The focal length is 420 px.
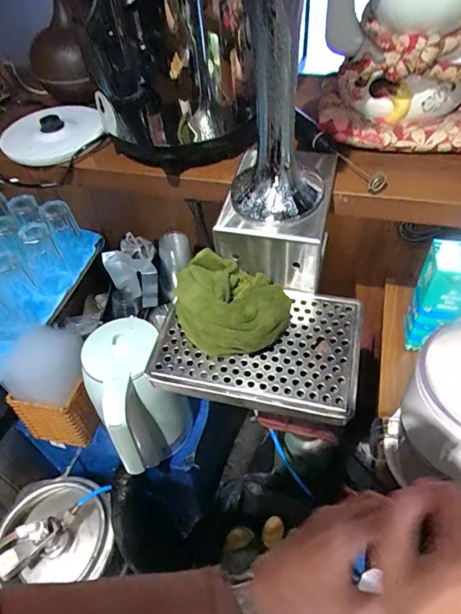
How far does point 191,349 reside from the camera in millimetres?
501

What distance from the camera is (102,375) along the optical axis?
64.5 centimetres

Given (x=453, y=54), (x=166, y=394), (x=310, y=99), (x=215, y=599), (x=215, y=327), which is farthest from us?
(x=166, y=394)

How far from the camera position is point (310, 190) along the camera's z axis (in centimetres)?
49.0

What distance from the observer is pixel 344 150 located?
572 millimetres

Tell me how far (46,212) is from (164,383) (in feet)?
1.923

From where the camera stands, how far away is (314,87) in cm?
66.7

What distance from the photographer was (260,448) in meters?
1.035

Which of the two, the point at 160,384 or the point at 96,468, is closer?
the point at 160,384

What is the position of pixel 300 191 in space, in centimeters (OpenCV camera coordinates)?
(8.0, -13.3, 48.6)

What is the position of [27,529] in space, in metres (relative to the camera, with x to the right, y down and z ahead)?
(-0.360, 0.395, 0.750)

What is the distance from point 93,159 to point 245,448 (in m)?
0.741

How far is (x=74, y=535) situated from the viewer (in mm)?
852

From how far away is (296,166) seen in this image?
47.2 centimetres

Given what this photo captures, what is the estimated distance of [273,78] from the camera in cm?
40.4

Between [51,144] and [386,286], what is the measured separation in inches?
26.05

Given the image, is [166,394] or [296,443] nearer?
[166,394]

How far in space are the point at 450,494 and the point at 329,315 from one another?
0.277 m

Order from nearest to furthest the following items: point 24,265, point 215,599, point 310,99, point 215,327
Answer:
point 215,599 → point 215,327 → point 310,99 → point 24,265

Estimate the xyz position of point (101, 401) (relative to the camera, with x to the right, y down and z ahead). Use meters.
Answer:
(-0.195, 0.143, 0.637)

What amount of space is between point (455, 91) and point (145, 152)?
0.429 meters

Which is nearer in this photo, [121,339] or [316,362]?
[316,362]

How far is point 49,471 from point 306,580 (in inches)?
31.15
